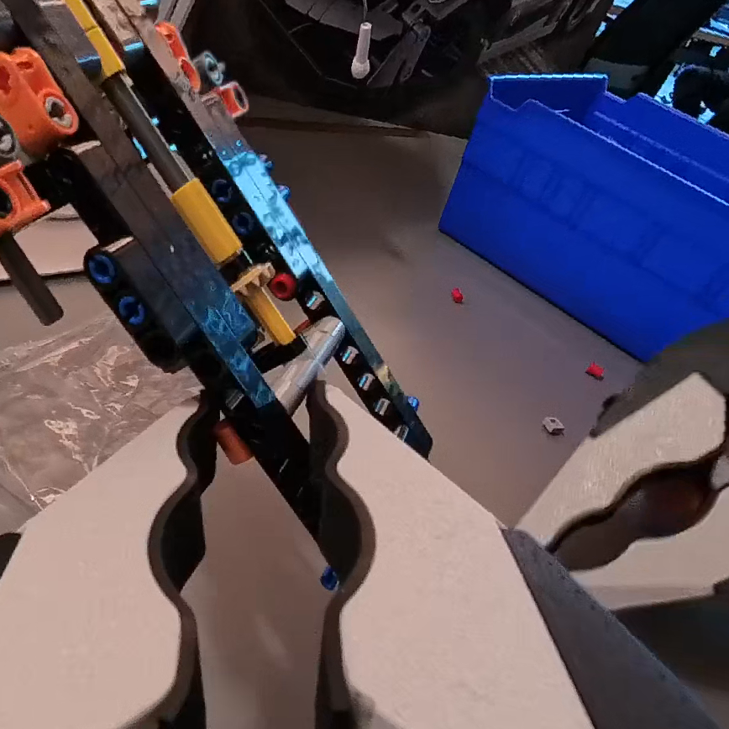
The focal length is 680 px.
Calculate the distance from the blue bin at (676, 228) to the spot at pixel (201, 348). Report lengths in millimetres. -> ~390 millimetres.
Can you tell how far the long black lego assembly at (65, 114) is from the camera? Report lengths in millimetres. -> ~109 millimetres.
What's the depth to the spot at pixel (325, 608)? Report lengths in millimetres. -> ~228 millimetres.
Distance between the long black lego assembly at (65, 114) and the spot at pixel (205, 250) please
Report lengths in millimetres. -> ~34 millimetres.
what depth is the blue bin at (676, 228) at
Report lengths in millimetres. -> ~445 millimetres.
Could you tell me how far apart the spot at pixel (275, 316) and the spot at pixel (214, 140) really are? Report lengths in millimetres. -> ~39 millimetres.
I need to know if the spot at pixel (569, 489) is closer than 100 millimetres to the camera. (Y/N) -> N.
